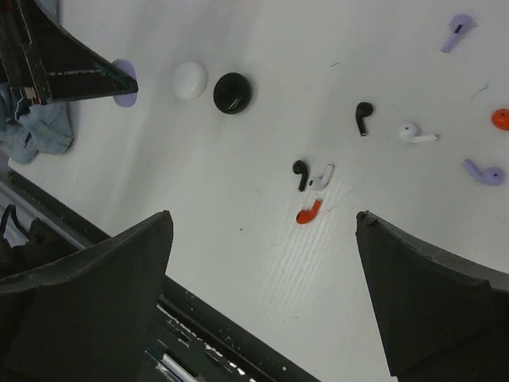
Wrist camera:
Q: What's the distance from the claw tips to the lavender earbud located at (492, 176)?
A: ~21.7 centimetres
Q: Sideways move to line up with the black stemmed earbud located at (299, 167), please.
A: right 3.6 centimetres
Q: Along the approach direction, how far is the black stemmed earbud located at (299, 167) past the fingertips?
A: ~14.6 centimetres
